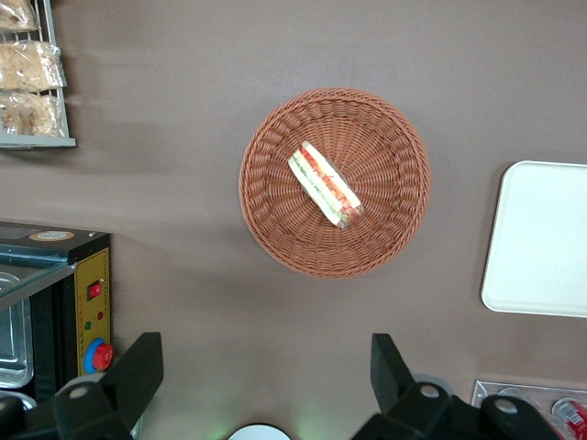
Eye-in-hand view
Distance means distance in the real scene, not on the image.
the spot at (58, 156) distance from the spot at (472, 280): 75 centimeters
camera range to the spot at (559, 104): 56 centimeters
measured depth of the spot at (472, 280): 63 centimeters
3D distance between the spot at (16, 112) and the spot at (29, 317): 32 centimeters
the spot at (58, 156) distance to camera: 61 centimeters
